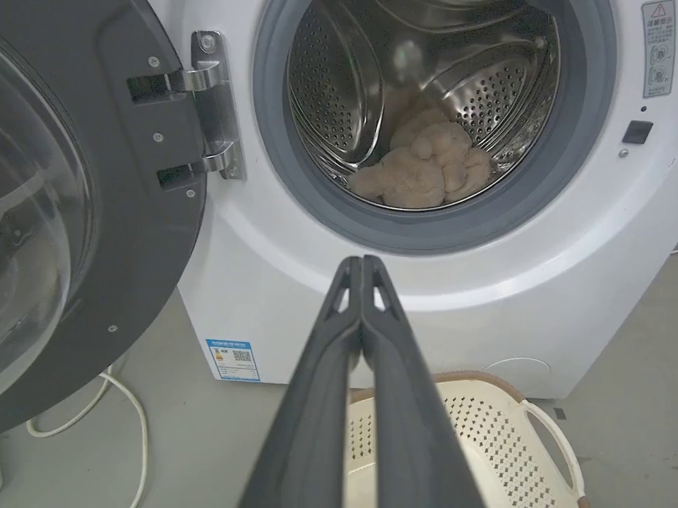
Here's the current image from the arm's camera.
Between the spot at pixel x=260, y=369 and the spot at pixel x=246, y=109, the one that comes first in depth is the spot at pixel x=246, y=109.
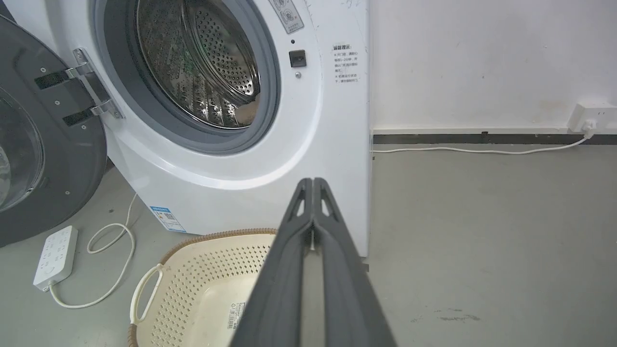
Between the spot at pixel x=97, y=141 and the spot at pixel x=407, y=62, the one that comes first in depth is the spot at pixel x=97, y=141.
